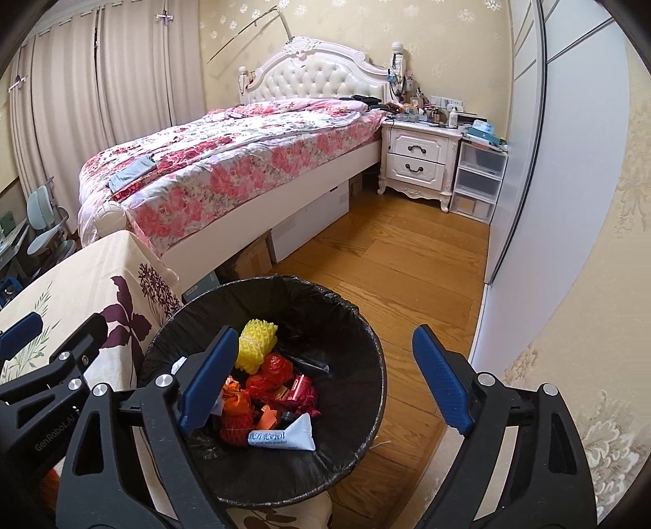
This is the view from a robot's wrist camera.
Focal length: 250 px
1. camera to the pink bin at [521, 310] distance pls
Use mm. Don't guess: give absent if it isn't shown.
absent
2. Let me know the depth of the black-lined round bin at [366, 407]. Use mm. Don't guess: give absent if it isn't shown.
205 mm
